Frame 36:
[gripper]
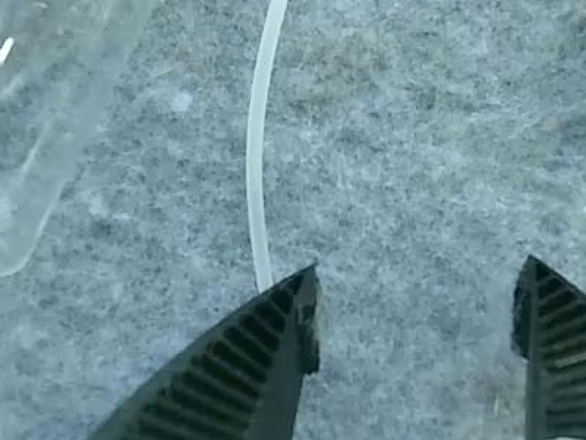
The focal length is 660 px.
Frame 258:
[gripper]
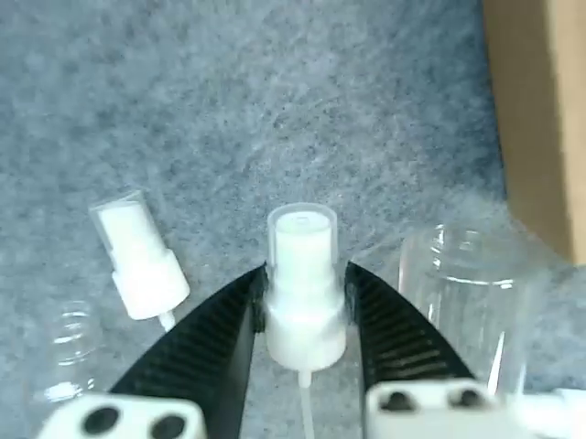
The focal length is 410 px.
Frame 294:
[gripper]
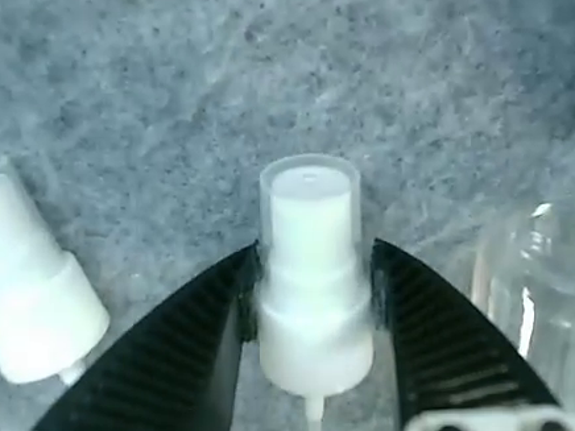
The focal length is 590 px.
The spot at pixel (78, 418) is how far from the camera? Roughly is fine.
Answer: 3 in
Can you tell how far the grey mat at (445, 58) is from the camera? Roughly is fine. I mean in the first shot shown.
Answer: 5 in
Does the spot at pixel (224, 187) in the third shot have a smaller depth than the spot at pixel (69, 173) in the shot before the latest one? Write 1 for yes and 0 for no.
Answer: 1
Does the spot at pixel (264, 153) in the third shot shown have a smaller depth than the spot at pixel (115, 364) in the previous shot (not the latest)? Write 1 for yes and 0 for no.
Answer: 1
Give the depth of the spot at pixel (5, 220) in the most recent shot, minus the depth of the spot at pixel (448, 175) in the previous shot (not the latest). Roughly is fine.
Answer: -1 in
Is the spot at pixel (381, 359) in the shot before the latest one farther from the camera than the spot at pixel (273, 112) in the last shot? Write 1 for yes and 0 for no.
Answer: 0
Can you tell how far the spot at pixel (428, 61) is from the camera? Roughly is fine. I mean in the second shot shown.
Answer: 5 in
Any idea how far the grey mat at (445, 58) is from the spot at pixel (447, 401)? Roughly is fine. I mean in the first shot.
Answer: 3 in
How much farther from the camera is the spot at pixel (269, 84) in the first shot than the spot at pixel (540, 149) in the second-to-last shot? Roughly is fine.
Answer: 1 in
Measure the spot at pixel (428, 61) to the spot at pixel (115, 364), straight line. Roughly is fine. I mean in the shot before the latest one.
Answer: 7 in
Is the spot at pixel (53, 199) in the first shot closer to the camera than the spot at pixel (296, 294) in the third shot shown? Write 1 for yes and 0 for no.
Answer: 0
